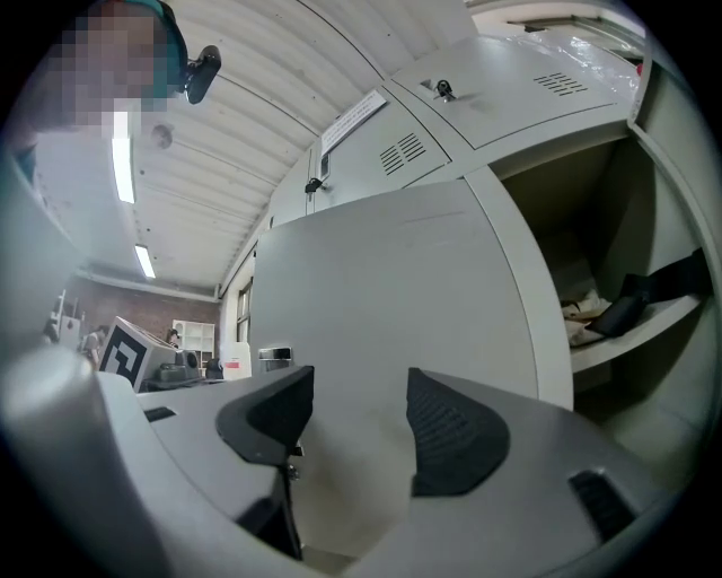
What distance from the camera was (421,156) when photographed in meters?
0.192

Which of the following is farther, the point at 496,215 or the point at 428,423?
the point at 496,215

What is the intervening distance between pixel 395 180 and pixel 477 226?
13.6 cm

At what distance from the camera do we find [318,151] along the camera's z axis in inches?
16.37

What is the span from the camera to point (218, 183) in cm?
137.8

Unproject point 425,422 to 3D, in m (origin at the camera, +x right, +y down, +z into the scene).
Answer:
(0.030, 0.063, 0.064)

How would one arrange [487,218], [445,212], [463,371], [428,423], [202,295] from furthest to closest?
[202,295], [445,212], [487,218], [463,371], [428,423]

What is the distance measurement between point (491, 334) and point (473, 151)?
20.0 centimetres

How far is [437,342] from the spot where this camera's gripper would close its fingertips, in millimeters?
65

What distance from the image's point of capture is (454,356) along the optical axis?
0.111 m

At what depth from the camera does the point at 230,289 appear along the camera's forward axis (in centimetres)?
334.6

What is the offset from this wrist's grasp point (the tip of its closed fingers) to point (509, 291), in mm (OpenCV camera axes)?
(129, -48, 7)

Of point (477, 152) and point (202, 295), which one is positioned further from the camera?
point (202, 295)

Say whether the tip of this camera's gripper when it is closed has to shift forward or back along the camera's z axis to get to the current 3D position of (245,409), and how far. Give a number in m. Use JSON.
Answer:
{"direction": "back", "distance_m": 0.068}

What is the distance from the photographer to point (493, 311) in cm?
11.9

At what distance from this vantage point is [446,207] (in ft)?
0.525

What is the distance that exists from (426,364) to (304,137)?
1865mm

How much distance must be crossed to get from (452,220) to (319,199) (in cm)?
28.7

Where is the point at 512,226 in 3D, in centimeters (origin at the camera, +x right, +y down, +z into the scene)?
(13.6, -5.3, 11.7)

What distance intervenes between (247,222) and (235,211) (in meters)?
0.264

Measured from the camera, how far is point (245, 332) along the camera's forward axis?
9.656 feet

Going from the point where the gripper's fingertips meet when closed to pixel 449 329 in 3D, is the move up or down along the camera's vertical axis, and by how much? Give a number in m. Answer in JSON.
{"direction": "up", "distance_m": 0.021}

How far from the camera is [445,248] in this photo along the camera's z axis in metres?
0.153

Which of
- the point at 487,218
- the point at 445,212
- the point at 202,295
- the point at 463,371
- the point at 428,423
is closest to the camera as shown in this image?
the point at 428,423

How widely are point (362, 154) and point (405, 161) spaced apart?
0.384 ft

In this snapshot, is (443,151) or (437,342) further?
(443,151)

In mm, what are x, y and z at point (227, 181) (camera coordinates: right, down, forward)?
(-1449, -1141, 1394)
